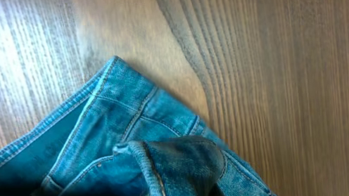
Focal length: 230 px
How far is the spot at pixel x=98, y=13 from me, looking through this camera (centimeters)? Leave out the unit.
19
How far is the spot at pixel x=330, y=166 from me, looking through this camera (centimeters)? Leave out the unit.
20
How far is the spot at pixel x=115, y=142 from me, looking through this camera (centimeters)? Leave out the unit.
19
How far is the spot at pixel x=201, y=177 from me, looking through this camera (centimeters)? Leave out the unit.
8
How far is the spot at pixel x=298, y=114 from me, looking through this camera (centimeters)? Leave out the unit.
20
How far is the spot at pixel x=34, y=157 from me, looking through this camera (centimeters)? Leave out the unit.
19
